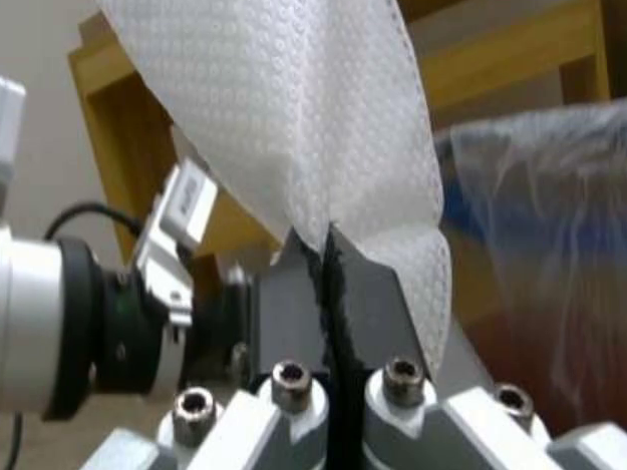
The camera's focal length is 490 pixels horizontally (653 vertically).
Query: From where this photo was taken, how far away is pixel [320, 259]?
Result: 5.3 inches or so.
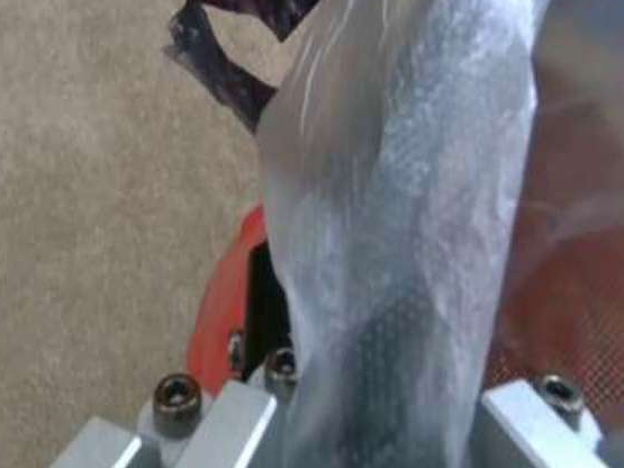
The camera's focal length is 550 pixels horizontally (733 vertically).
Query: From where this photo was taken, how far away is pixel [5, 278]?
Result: 16.9 inches or so.
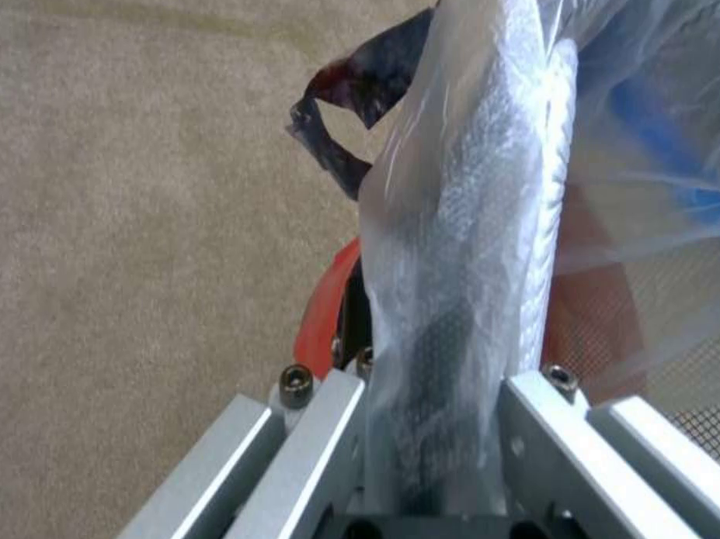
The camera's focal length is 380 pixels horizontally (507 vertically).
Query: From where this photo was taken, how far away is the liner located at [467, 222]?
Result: 3.5 inches or so.
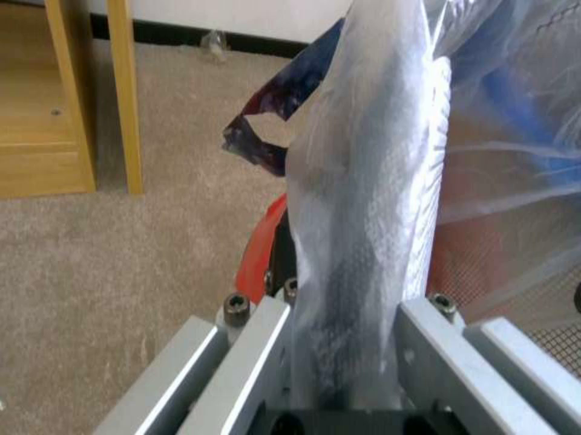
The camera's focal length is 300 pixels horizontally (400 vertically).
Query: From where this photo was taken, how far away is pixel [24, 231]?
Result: 19.6 inches or so.
